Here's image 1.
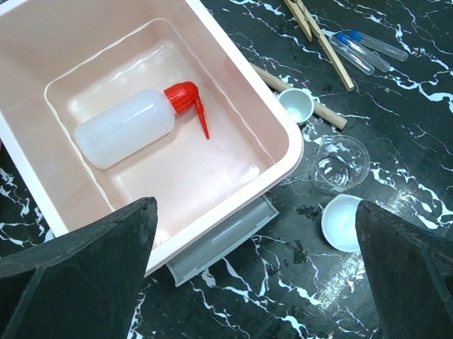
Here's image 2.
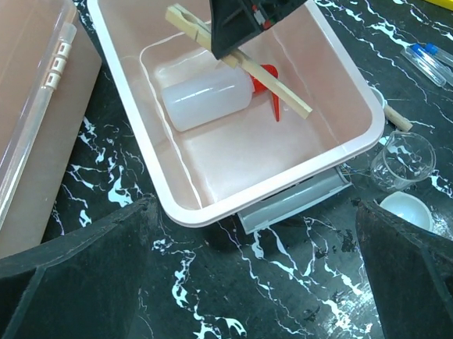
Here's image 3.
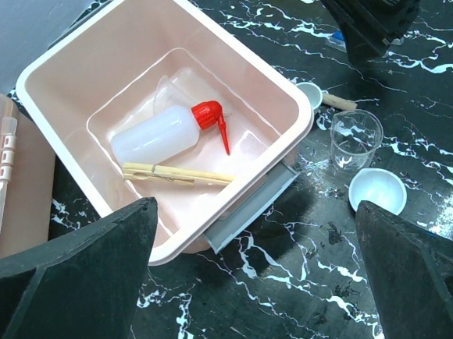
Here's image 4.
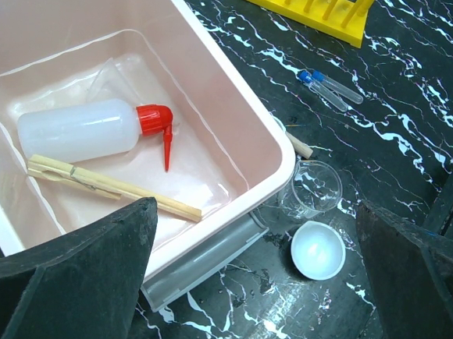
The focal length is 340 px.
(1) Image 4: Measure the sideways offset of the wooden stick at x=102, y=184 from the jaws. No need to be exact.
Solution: 157 mm to the left.
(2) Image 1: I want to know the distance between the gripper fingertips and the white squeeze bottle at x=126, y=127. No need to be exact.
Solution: 287 mm.
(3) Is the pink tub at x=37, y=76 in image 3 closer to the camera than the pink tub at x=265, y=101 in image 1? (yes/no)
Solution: No.
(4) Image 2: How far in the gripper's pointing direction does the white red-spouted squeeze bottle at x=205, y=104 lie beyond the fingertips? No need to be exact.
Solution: 245 mm.
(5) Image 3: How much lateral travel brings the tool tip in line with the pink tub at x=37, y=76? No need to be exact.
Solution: 256 mm to the left.
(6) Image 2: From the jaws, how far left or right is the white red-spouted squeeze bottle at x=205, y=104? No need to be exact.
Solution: 66 mm to the left.
